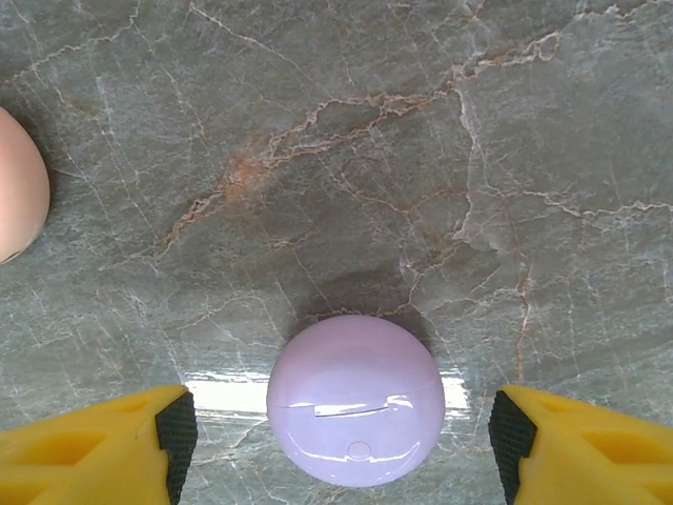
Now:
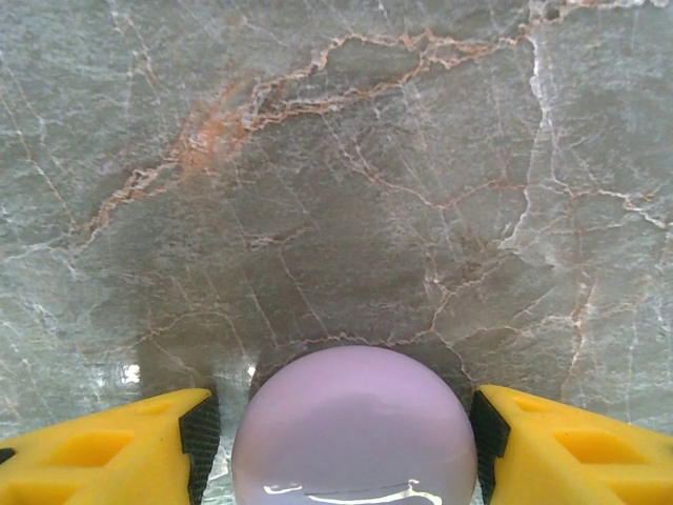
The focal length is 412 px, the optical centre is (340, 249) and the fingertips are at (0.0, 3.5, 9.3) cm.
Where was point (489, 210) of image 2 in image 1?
[442, 212]
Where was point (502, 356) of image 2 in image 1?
[466, 321]
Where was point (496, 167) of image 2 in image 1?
[443, 180]
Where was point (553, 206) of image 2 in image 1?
[490, 205]
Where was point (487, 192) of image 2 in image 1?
[438, 198]
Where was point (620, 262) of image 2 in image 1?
[550, 244]
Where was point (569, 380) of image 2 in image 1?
[523, 340]
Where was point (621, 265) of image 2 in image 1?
[551, 247]
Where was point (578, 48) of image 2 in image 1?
[492, 93]
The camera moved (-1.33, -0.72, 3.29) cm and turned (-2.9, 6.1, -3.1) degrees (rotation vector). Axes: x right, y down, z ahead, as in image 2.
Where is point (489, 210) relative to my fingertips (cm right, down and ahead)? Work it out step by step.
Match in image 1: (442, 212)
Lens distortion: small
With the camera's turn undone = (442, 212) rotated by (2.9, -6.1, 3.1) degrees = (399, 196)
Shift in x = 399 - 489 = -90 px
Pixels from centre = 399 - 340 = 59 px
Depth = (focal length * move right - pixels from centre * move ahead) / shift = (412 * (-1.33) - 59 * 3.29) / (-90) = (-547.96 - 194.11) / (-90) = -742.07 / (-90) = 8.2 cm
Right of the camera = (x - centre x) * depth / focal length = (489 - 340) * 8.2 / 412 = 3.0 cm
Down from the camera = (y - centre y) * depth / focal length = (210 - 249) * 8.2 / 412 = -0.8 cm
Offset = (right, down, depth) - fingertips = (3.0, -0.8, 8.2) - (0.0, 3.5, 9.3) = (3.0, -4.3, -1.1) cm
Is that point where the fingertips would close? no
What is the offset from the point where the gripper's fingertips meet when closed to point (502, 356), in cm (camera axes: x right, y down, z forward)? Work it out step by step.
Match in image 1: (466, 321)
Lens distortion: small
With the camera's turn undone = (466, 321) rotated by (2.9, -6.1, 3.1) degrees = (415, 303)
Shift in x = 415 - 502 = -87 px
Pixels from centre = 415 - 340 = 75 px
Depth = (focal length * move right - pixels from centre * move ahead) / shift = (412 * (-1.33) - 75 * 3.29) / (-87) = (-547.96 - 246.75) / (-87) = -794.71 / (-87) = 9.1 cm
Right of the camera = (x - centre x) * depth / focal length = (502 - 340) * 9.1 / 412 = 3.6 cm
Down from the camera = (y - centre y) * depth / focal length = (356 - 249) * 9.1 / 412 = 2.4 cm
Offset = (right, down, depth) - fingertips = (3.6, 2.4, 9.1) - (0.0, 3.5, 9.3) = (3.6, -1.1, -0.2) cm
Is that point where the fingertips would close? maybe
